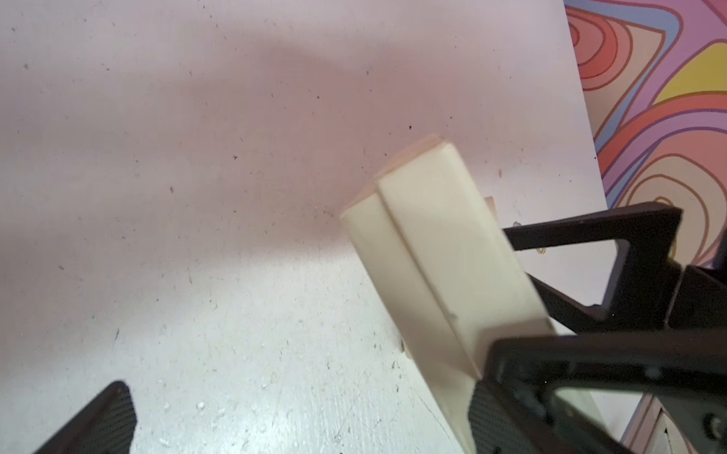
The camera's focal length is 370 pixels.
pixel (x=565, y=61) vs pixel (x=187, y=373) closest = pixel (x=187, y=373)
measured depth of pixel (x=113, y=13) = 13.8 cm
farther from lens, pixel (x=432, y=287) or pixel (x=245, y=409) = pixel (x=245, y=409)
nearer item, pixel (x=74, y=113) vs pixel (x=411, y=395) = pixel (x=74, y=113)
